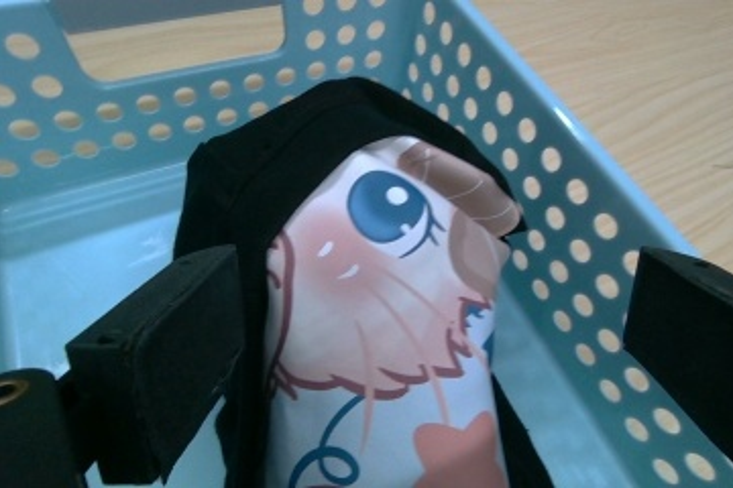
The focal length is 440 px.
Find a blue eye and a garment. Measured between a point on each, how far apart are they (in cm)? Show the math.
Blue eye: pixel (391, 218), depth: about 11.0 cm
Garment: pixel (261, 167), depth: about 11.4 cm
Difference in the image plane: about 3.6 cm
Depth difference = 11.4 - 11.0 = 0.4 cm
Total distance = sqrt(difference in the image plane^2 + depth difference^2) = sqrt(3.6^2 + 0.4^2) = 3.6 cm
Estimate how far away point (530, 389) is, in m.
0.182
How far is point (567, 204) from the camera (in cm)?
15.7
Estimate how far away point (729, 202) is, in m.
0.259
